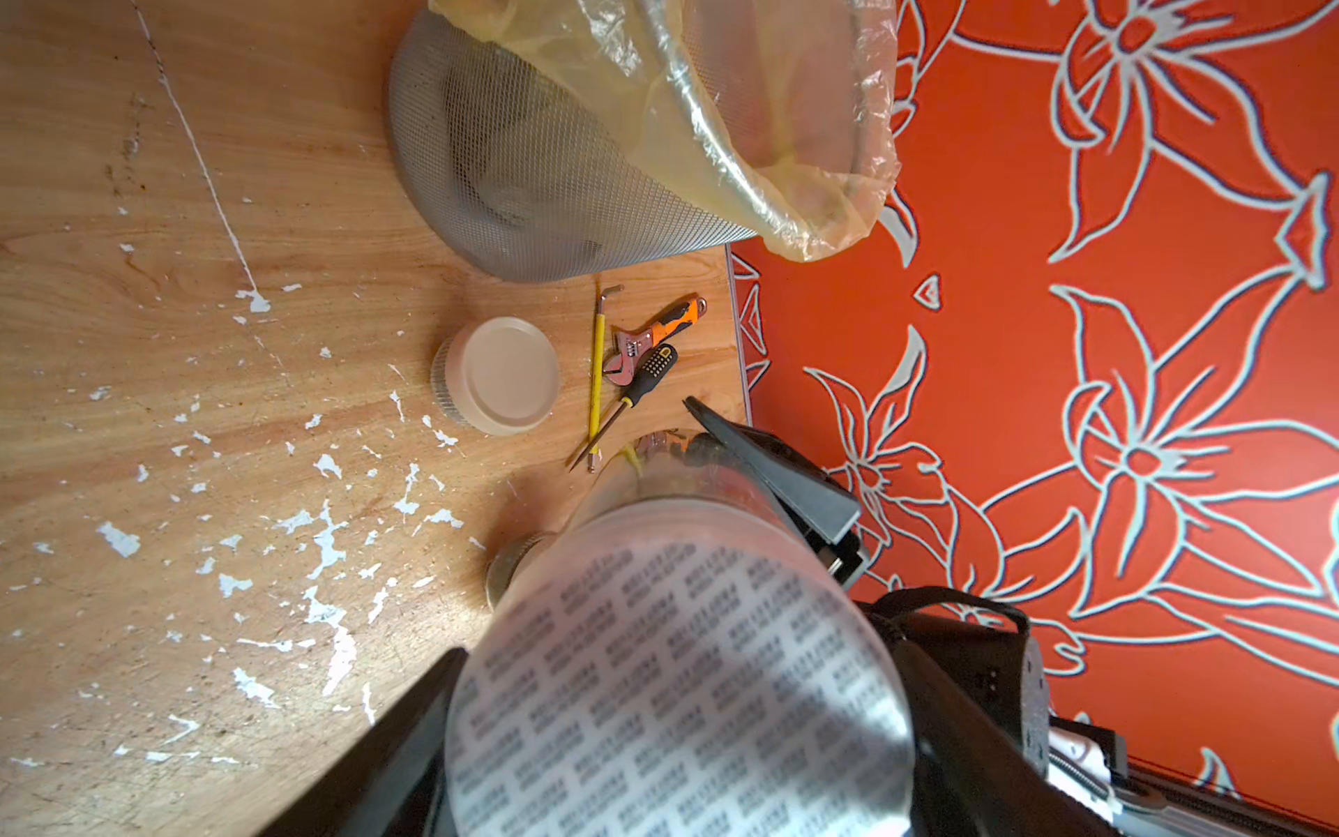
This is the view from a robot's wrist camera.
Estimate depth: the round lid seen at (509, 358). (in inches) Roughly 13.5 in from the viewpoint.
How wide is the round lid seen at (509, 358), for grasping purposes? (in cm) The round lid seen at (509, 358): about 7.5 cm.
